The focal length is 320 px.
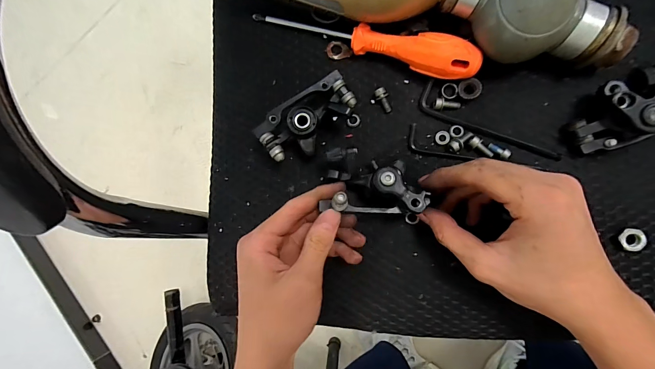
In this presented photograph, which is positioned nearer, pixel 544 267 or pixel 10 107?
pixel 10 107

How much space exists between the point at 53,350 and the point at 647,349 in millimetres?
1023

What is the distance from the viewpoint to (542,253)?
185mm

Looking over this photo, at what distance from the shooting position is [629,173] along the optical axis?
243mm

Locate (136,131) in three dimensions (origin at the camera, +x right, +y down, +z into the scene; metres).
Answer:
(-0.515, -0.142, 0.852)

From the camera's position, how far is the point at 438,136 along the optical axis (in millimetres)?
272

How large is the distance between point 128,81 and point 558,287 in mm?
982

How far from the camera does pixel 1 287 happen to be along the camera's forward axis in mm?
712

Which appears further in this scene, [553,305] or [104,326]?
[104,326]

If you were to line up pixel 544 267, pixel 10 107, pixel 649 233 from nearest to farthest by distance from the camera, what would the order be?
1. pixel 10 107
2. pixel 544 267
3. pixel 649 233

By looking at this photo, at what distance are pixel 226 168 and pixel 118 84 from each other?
2.467 feet

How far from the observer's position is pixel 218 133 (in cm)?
30.6

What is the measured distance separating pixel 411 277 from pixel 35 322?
921 mm

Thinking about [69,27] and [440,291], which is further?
[69,27]

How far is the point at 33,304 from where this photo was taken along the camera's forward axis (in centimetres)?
75.7

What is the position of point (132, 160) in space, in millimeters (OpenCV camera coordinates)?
(-528, -66, 855)

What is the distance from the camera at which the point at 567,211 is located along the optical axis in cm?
17.5

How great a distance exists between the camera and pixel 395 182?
9.19 inches

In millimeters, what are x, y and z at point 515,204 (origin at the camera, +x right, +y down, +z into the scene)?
(111, 12, 187)

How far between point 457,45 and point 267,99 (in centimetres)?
16.6

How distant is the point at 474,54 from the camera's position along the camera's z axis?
24.7cm

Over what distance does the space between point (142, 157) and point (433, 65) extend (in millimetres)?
841

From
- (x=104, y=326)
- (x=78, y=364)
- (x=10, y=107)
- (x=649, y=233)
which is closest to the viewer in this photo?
(x=10, y=107)
